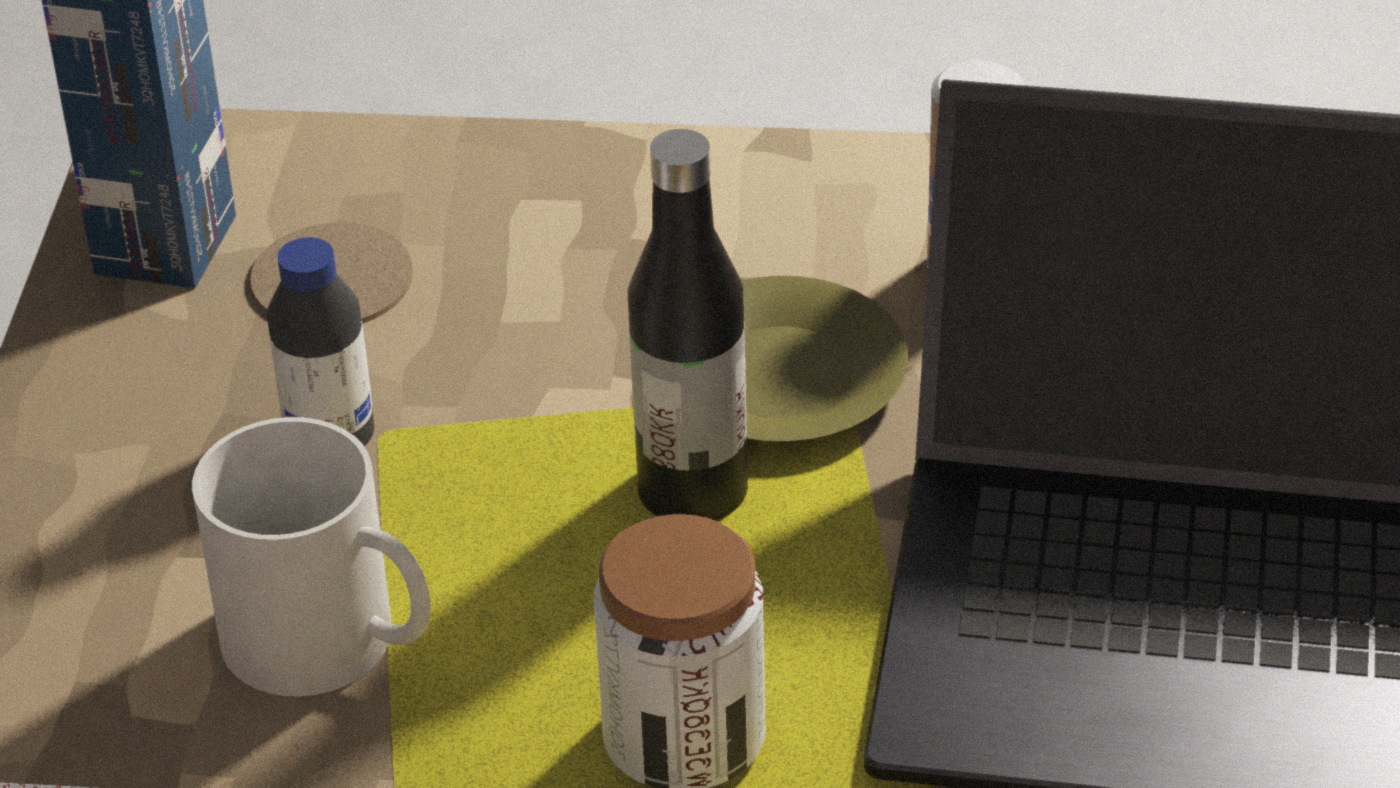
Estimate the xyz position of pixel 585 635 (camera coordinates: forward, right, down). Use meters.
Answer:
(1.702, -0.059, 0.125)

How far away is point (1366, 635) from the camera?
5.476 feet

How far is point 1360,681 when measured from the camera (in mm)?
1647

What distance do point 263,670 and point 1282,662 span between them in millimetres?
515

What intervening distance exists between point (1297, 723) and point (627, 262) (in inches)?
20.27

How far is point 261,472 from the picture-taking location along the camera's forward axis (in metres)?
1.684

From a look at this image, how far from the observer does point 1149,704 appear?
5.376ft

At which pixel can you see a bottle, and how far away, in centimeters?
[687,344], 167.8 centimeters

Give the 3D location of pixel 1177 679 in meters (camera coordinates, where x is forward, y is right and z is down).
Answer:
(1.651, 0.240, 0.143)

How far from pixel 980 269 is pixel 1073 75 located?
1.373m

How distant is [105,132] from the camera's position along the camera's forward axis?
6.098 ft

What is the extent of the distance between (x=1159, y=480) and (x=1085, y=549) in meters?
0.069

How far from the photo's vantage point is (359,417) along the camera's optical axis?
180.1 centimetres

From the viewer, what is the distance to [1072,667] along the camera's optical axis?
65.32 inches

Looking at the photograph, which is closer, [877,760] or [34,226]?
[877,760]

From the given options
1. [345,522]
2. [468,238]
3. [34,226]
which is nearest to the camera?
[345,522]

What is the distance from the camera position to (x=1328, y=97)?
3.045m

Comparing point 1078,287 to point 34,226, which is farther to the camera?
point 34,226
